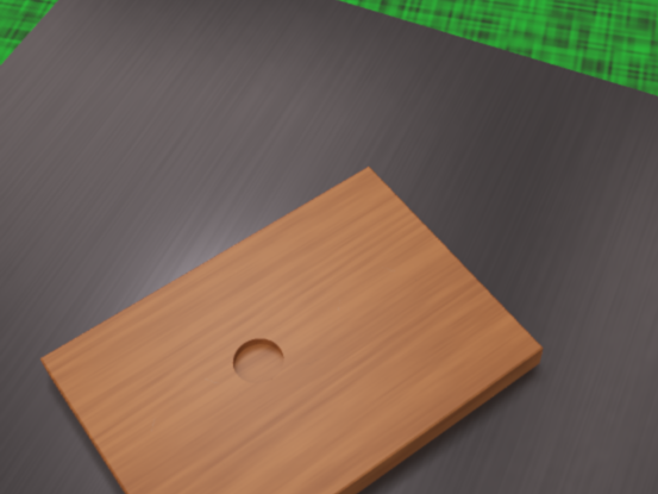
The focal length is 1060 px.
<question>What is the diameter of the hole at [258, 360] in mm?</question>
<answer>15 millimetres.</answer>
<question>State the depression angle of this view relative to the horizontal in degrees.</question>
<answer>55°.</answer>
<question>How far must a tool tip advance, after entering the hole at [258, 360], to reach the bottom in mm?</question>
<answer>3 millimetres.</answer>
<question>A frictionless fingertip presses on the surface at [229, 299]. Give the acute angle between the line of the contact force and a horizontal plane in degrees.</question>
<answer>90°.</answer>
